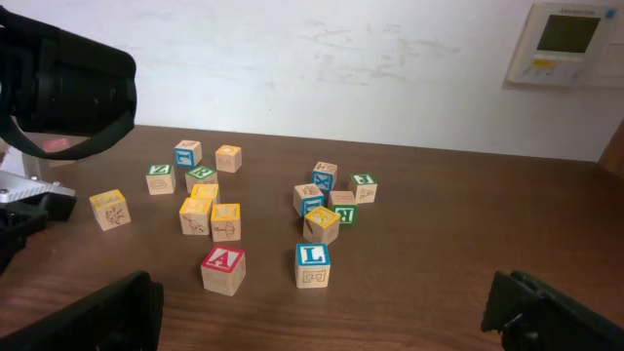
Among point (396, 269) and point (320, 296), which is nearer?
point (320, 296)

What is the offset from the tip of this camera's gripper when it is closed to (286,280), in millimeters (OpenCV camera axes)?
(-23, 70, 218)

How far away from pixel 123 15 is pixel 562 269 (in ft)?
2.43

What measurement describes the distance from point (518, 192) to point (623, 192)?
20.5 centimetres

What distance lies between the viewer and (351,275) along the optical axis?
1.063ft

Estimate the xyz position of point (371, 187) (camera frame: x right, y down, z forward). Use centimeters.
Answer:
(8.6, 1.8, 43.4)

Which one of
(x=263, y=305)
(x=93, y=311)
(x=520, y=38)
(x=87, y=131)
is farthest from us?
(x=520, y=38)

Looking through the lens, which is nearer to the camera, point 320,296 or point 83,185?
point 320,296

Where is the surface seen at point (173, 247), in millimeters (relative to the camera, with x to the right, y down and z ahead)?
(-147, 79, 341)

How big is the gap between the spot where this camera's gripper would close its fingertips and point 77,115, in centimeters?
19.0

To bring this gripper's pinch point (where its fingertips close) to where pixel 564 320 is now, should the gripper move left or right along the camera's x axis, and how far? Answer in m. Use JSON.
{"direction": "right", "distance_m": 0.052}

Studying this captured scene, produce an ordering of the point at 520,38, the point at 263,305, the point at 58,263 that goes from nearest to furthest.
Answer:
the point at 263,305
the point at 58,263
the point at 520,38

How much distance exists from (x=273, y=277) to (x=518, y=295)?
26.5 cm

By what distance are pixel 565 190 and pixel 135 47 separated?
0.79 m

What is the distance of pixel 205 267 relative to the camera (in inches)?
11.06

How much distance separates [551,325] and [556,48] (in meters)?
0.66

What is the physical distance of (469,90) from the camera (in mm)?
588

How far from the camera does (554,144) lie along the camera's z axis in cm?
64.1

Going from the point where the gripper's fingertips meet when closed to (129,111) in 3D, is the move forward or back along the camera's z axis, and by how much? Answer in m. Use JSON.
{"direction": "forward", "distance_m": 0.124}

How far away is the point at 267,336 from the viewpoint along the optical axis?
0.26m

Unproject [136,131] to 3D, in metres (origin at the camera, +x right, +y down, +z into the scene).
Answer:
(-0.329, -0.083, 0.601)

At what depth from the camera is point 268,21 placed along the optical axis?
1.752ft

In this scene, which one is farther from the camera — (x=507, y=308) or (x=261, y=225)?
(x=261, y=225)

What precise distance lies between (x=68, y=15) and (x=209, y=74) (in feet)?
0.82

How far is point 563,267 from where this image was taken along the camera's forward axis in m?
0.36

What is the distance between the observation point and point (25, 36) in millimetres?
171

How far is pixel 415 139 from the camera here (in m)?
0.64
